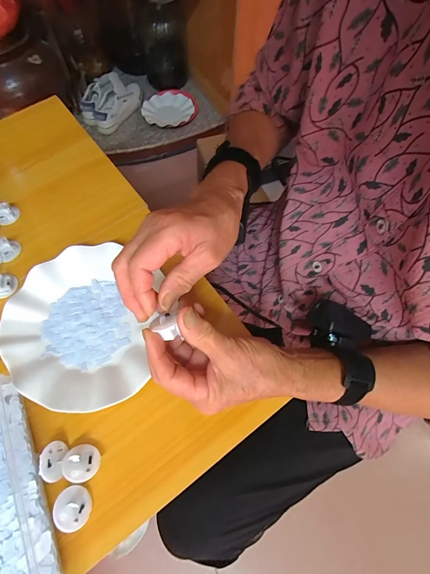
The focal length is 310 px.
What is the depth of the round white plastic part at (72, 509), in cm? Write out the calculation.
Endpoints: (72, 485), (72, 533)
Real size ~ 4.2 cm
Size in pixels = 533 - 485 = 48 px
Depth = focal length * real size / size in pixels = 310 * 4.2 / 48 = 27.1 cm
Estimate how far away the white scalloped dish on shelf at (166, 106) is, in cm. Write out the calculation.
Endpoints: (140, 108), (198, 108)
Real size ~ 20.8 cm
Size in pixels = 198 - 140 = 58 px
Depth = focal length * real size / size in pixels = 310 * 20.8 / 58 = 111.2 cm
